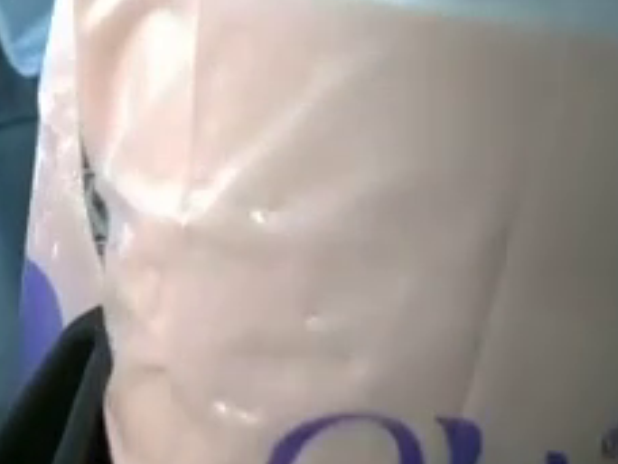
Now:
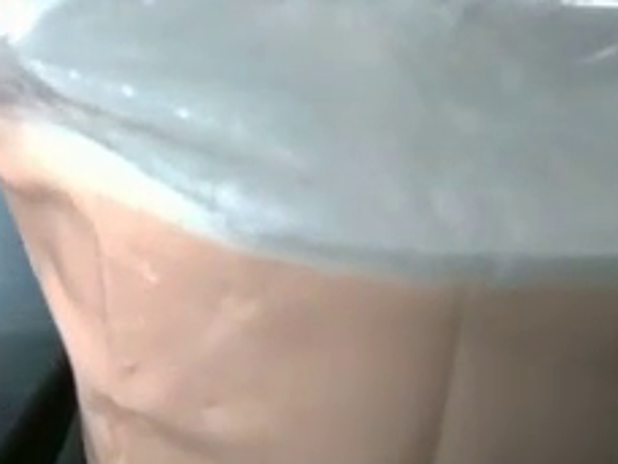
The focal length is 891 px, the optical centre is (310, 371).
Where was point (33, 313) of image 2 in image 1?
out of view
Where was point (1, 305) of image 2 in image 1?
out of view
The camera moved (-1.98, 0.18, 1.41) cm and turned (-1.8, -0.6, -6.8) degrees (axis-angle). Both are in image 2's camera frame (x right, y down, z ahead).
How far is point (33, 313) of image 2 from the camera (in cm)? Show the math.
In image 1: out of view, so can't triangulate
Depth ≈ 29.9 cm
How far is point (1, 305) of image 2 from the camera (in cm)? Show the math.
In image 1: out of view, so can't triangulate
Depth ≈ 30.3 cm
